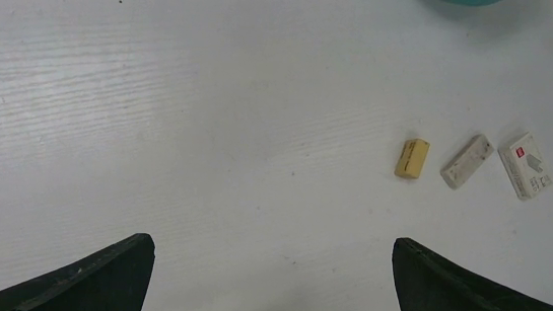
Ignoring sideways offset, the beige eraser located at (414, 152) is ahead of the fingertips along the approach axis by 0.160 m.
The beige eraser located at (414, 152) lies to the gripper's right.
